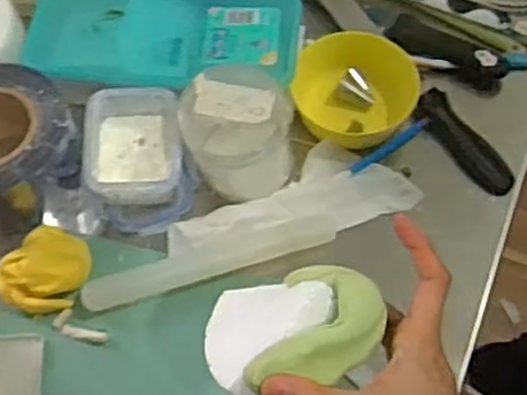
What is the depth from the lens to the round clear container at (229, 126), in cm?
67.4
